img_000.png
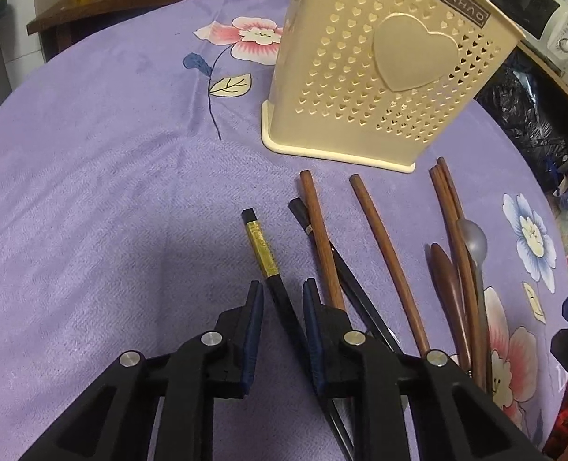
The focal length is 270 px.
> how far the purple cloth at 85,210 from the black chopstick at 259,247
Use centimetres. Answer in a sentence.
My estimate is 10.7 cm.
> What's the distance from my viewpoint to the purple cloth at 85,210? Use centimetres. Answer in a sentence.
The camera is 12.7 cm from the purple cloth at 85,210.
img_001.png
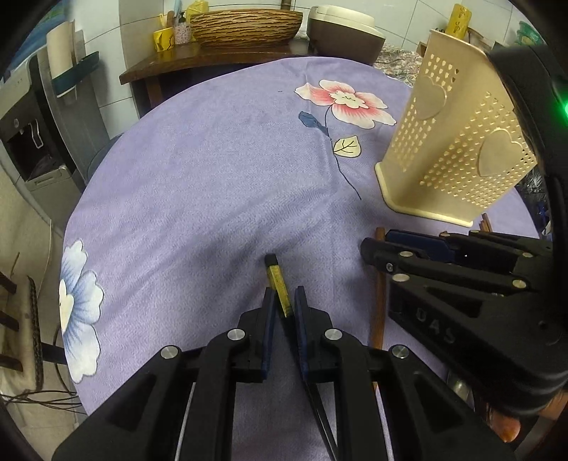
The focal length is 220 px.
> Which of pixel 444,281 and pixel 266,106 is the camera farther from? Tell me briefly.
Pixel 266,106, by depth.
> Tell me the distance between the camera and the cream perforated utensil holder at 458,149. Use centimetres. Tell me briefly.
Looks like 10.6 cm.
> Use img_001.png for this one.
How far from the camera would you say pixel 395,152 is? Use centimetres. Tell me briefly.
16.5 cm, roughly.
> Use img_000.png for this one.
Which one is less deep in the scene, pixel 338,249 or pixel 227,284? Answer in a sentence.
The closer one is pixel 227,284.
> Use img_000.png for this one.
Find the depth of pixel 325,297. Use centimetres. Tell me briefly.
About 13.9 cm.
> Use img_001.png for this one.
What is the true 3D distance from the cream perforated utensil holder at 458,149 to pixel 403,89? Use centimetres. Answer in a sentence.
They're about 39.8 cm apart.
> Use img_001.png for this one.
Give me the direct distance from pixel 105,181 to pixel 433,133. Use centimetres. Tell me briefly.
Best guess: 27.9 cm.
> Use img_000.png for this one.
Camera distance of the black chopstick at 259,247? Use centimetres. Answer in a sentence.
Its depth is about 14.1 cm.
